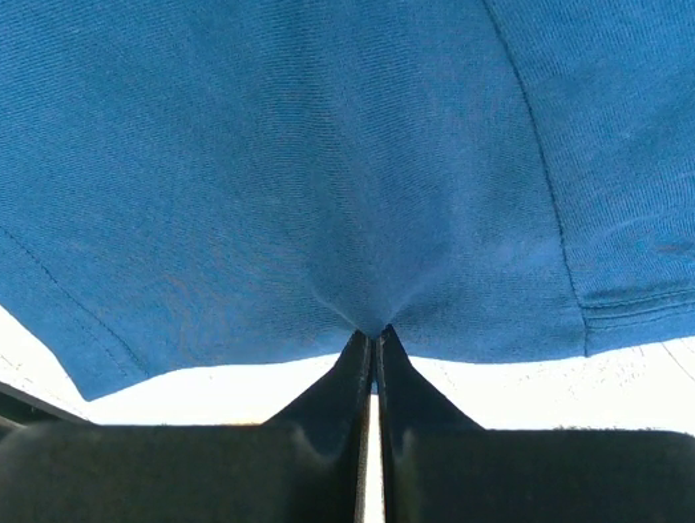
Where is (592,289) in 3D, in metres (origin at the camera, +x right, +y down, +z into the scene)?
(0.069, 0.008, 0.143)

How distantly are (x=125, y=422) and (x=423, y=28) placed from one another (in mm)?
210

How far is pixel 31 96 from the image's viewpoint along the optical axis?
120 mm

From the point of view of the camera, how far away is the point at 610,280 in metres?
0.140

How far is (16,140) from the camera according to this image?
12.8 cm

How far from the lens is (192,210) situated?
0.449ft

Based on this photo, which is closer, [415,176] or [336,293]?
[415,176]

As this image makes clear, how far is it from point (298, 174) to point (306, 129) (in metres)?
0.012

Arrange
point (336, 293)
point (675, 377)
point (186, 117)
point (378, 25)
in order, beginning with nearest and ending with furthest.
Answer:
point (378, 25) → point (186, 117) → point (336, 293) → point (675, 377)

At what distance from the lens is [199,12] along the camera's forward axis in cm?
10.3

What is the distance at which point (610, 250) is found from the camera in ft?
0.430

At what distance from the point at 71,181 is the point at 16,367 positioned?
0.117 m

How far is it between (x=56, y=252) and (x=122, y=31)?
72 mm

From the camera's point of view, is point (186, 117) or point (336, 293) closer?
point (186, 117)

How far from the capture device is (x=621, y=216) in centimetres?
12.3

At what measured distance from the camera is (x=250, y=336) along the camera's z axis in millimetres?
168

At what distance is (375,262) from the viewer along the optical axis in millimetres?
135

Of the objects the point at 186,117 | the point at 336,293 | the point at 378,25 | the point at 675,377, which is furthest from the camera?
the point at 675,377

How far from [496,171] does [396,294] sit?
0.144ft

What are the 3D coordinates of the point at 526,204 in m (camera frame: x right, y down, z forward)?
(0.043, -0.014, 0.123)

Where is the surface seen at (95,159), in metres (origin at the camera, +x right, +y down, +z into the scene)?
(-0.061, -0.025, 0.129)

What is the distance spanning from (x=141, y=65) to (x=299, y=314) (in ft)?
0.254

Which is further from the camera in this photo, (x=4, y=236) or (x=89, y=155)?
(x=4, y=236)
